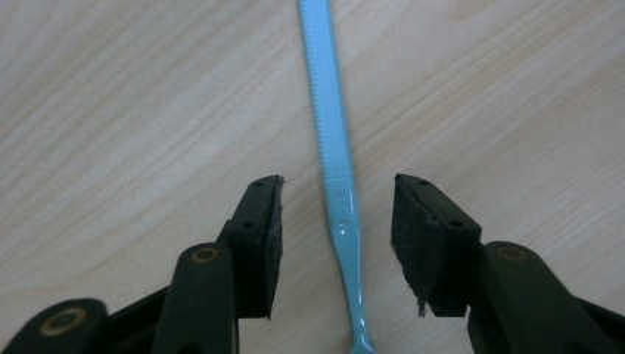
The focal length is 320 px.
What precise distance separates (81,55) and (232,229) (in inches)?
4.60

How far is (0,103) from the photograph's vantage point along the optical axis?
5.29 inches

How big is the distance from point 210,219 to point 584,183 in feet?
0.530

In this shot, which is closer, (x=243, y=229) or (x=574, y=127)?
(x=243, y=229)

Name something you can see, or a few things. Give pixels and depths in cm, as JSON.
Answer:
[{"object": "stick", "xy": [335, 185], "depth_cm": 13.2}]

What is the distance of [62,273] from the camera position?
0.460 feet

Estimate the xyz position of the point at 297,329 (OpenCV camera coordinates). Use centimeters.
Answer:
(-0.7, 6.8, 14.2)

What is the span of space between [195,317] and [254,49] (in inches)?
4.37

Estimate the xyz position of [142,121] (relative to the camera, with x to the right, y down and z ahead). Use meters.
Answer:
(-0.072, -0.023, 0.135)

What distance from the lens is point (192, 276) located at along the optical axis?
0.201ft

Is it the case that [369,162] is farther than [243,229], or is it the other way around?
[369,162]

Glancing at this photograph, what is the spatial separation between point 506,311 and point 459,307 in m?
0.023

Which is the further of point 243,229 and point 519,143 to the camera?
point 519,143

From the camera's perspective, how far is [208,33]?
13.2 cm

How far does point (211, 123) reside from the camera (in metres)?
0.135

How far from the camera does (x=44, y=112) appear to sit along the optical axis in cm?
13.5

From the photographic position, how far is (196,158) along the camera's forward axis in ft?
0.446

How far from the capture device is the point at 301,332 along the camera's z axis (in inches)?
5.59
